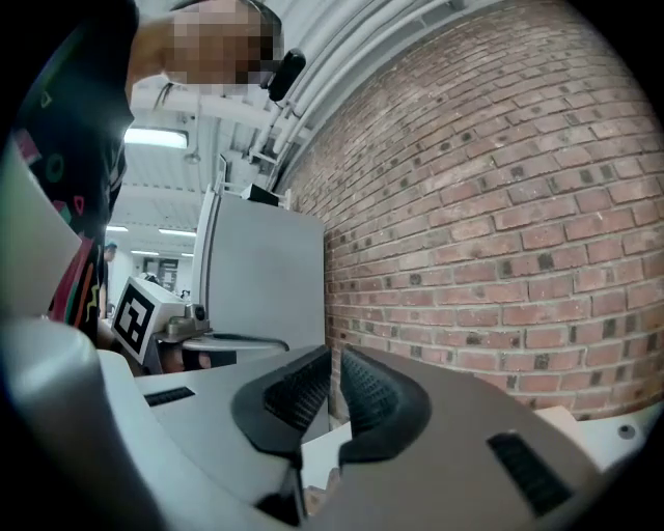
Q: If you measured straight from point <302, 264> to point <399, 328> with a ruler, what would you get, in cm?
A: 49.0 cm
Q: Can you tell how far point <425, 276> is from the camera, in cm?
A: 46.1 cm
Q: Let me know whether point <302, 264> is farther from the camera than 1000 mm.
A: no
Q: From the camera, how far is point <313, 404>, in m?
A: 0.077 m
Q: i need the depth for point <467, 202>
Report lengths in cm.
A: 36.5 cm
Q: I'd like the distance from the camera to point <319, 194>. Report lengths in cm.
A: 106.9 cm
